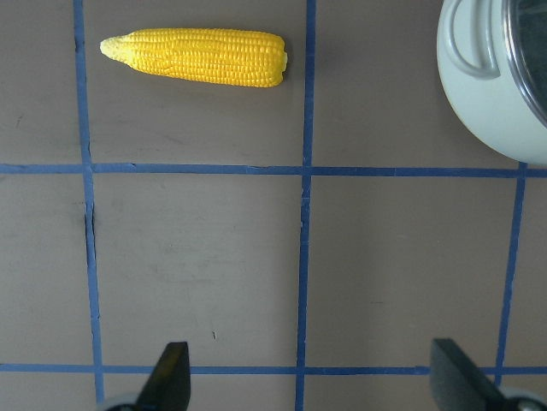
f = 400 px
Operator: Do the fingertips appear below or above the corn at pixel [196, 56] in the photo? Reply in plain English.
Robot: In the photo, the fingertips are below the corn at pixel [196, 56].
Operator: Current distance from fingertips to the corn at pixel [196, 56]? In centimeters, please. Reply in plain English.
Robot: From the end effector fingertips to the corn at pixel [196, 56] it is 30.4 cm.
